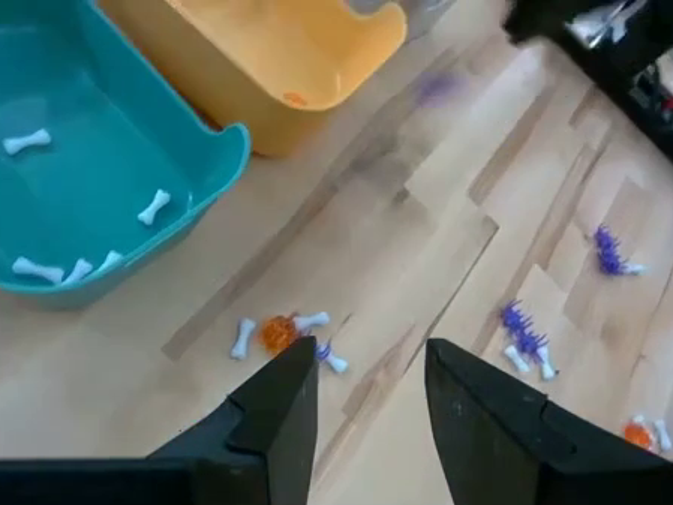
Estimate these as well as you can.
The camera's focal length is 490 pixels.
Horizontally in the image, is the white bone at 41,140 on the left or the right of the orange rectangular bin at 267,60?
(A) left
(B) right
(A)
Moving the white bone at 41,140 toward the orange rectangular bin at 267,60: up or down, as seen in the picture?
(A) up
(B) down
(A)
